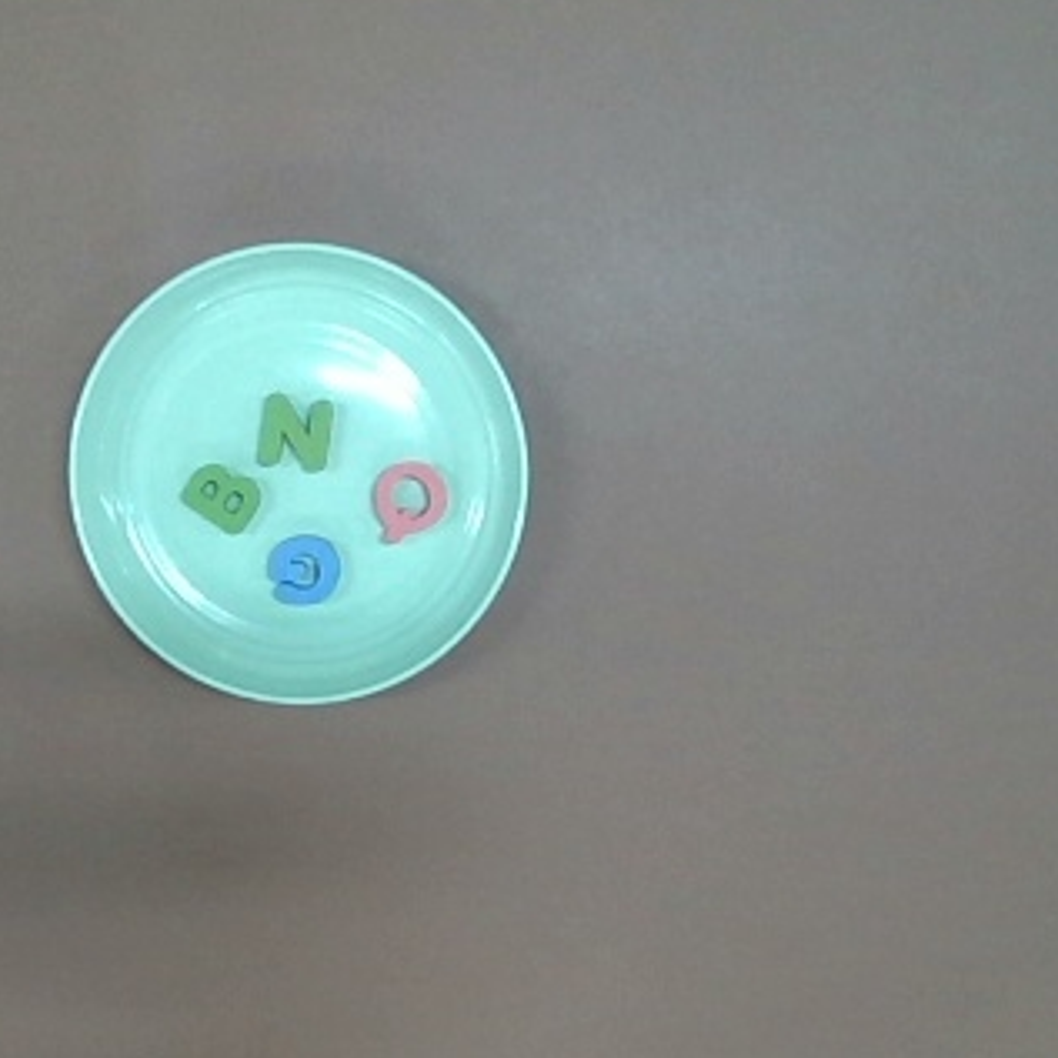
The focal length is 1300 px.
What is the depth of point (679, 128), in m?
0.559
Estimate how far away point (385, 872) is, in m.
0.614
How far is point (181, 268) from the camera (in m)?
0.566
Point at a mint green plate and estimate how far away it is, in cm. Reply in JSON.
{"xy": [295, 435], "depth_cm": 57.6}
